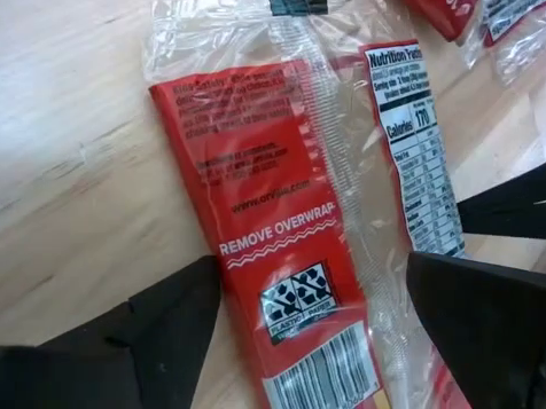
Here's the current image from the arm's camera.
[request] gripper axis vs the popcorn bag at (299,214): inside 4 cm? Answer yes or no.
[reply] Yes.
